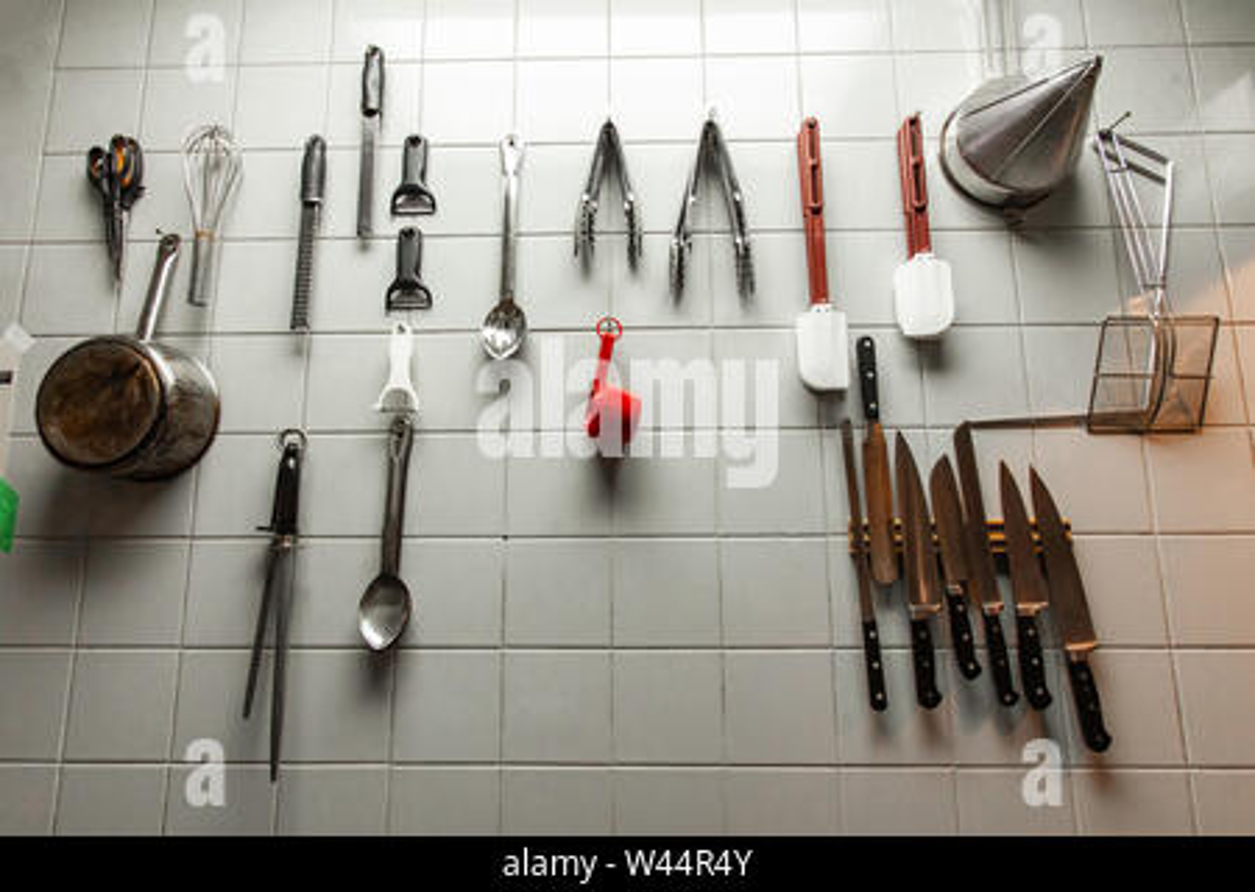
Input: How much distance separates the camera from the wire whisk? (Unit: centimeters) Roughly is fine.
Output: 125
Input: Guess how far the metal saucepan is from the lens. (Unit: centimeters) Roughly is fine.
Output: 110
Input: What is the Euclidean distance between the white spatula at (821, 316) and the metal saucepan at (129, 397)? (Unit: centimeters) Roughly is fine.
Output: 92
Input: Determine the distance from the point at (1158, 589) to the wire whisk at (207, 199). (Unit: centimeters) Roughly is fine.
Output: 144
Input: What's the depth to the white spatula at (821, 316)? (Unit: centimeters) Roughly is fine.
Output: 118
